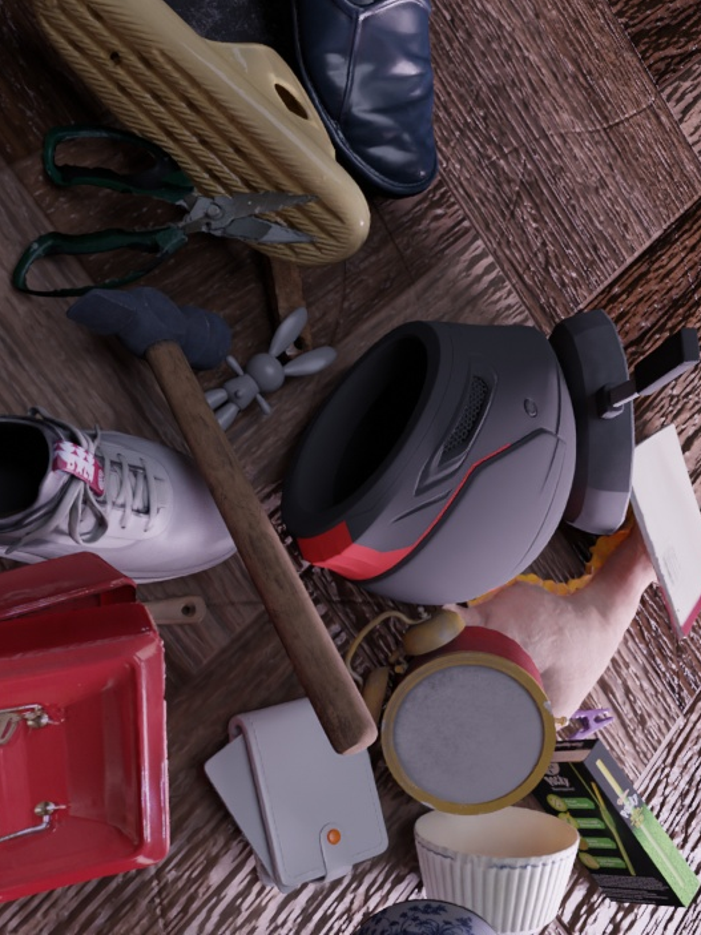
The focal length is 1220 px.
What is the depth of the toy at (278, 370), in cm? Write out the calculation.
Edges: (220, 427), (332, 347)
True span ≈ 9.6 cm
Apparent span = √((332 − 220)² + (427 − 347)²) = 138 px
Depth = focal length × true span ÷ apparent span = 1220 × 9.6 ÷ 138 = 84.9 cm
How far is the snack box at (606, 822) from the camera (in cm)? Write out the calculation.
Edges: (562, 740), (679, 907)
True span ≈ 15.6 cm
Apparent span = √((679 − 562)² + (907 − 740)²) = 204 px
Depth = focal length × true span ÷ apparent span = 1220 × 15.6 ÷ 204 = 93.3 cm
